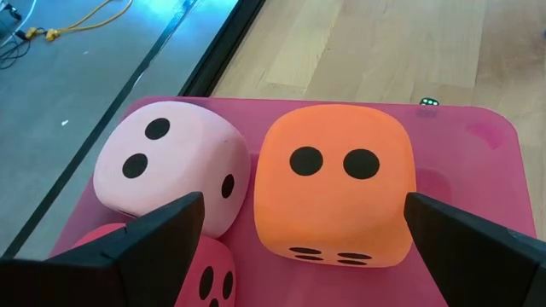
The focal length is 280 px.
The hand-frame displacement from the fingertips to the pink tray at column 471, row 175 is 126mm right, 22mm down and 79mm forward.
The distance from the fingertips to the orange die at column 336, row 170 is 36mm.
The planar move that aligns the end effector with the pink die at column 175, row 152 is 70mm left and 1mm up.
